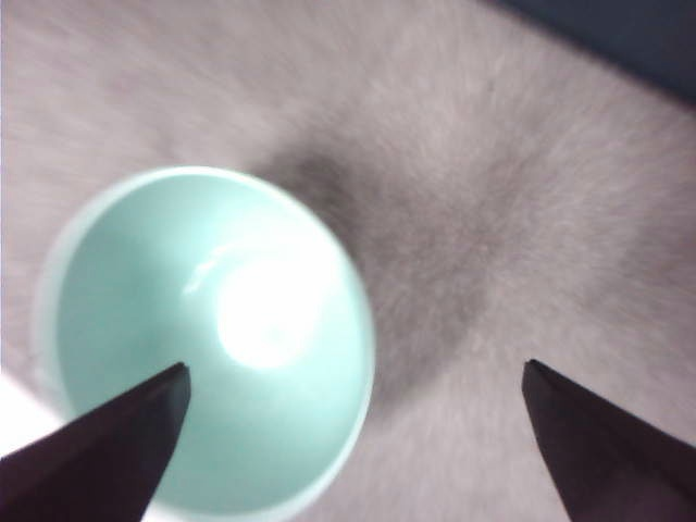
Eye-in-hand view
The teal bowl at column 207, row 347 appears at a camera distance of two hundred seven millimetres.
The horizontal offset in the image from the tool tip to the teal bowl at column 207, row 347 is sixty-four millimetres to the left.
